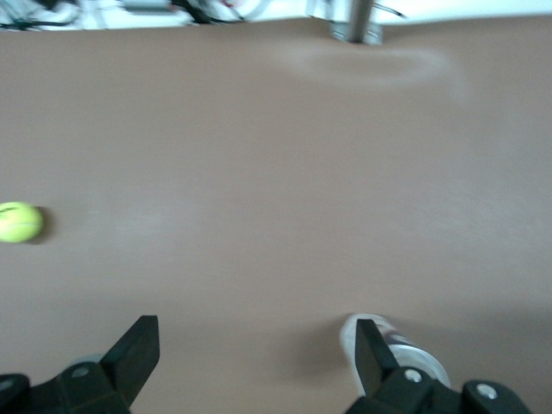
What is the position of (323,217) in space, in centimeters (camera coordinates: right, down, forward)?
(7.3, 1.1, 54.4)

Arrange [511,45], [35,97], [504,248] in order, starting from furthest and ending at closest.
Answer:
[35,97]
[511,45]
[504,248]

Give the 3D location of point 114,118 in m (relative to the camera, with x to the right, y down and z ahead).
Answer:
(-0.298, -0.167, 0.603)

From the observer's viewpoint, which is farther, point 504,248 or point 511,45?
point 511,45

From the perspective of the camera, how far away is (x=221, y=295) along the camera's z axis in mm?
543

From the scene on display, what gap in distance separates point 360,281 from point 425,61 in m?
0.39

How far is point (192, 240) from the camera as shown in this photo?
559 millimetres

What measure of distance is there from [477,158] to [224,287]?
0.46m

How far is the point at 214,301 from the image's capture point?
542 millimetres

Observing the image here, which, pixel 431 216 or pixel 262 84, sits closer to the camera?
pixel 431 216

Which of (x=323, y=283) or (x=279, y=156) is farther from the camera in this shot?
(x=279, y=156)

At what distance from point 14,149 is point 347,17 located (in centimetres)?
64.2

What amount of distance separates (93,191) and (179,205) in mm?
162

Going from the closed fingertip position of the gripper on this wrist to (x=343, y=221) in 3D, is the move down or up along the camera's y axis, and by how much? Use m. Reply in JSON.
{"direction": "up", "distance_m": 0.045}

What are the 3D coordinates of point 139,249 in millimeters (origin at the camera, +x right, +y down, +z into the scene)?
(-237, 66, 566)

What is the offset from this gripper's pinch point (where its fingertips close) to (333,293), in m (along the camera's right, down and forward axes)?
(0.096, 0.068, 0.362)

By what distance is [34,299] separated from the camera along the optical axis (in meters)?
0.57

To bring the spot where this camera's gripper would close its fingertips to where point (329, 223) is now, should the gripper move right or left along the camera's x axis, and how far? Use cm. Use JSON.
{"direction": "right", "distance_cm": 9.3}

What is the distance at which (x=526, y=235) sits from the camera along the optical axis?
0.51 meters

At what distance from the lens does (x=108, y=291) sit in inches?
22.08

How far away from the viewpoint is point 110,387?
106 mm

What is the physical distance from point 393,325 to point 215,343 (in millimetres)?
282

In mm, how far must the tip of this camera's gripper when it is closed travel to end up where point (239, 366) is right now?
408

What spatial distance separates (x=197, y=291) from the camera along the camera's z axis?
547 mm

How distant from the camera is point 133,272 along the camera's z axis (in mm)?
561

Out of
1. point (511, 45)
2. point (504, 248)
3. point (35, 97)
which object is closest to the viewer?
point (504, 248)

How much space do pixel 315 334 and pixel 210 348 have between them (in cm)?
17.0
